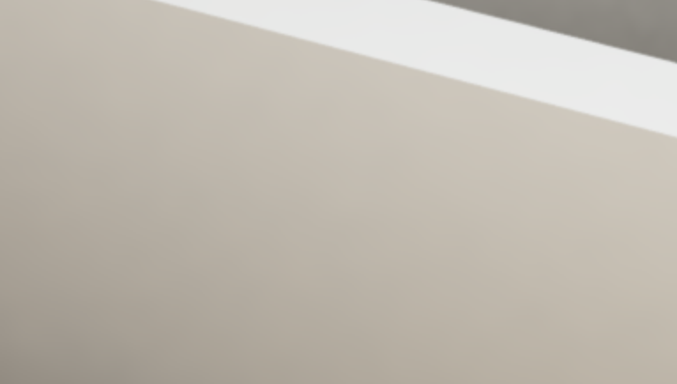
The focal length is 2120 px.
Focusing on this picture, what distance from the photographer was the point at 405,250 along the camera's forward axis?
0.360 meters

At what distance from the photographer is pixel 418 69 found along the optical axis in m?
0.319

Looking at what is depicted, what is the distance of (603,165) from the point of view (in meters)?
0.320

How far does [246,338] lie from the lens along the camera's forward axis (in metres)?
0.407

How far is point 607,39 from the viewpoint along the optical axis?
1.973 feet

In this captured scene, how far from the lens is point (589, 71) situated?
0.316 m

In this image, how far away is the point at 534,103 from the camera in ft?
1.032

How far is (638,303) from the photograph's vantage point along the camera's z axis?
1.135 feet
